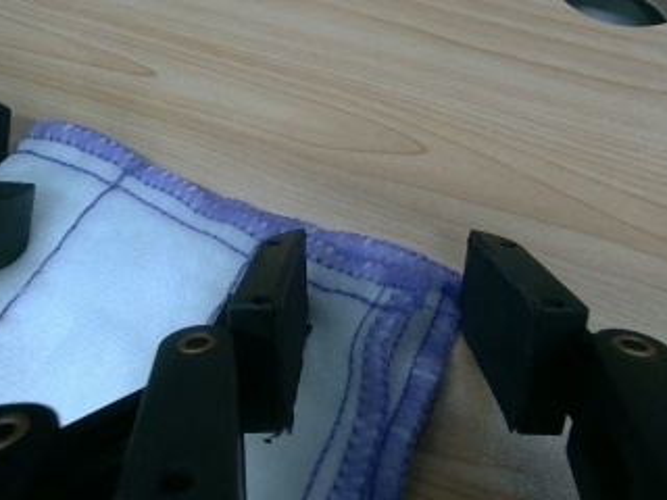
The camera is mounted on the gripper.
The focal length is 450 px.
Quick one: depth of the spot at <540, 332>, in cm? Around 6.8 cm.
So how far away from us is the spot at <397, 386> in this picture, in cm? Around 10.1 cm.
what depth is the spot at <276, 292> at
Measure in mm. Around 74 mm.
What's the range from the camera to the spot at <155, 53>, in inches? Around 6.5 in.
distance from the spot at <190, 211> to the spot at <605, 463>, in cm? Around 9.3 cm.
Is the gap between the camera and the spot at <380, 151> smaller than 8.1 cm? No.
